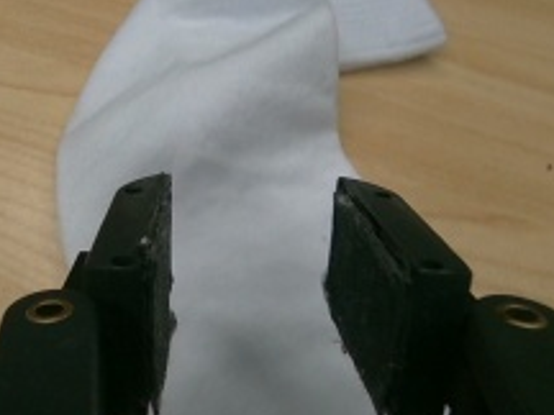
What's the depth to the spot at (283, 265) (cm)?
Estimated at 15 centimetres.
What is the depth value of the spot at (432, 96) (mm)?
I'd estimate 185 millimetres.
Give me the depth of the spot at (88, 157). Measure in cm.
Its depth is about 14 centimetres.
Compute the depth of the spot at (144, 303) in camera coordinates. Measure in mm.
I'd say 71 millimetres.
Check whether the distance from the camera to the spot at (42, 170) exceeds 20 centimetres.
no
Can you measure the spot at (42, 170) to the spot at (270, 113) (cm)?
It comes to 7 centimetres.
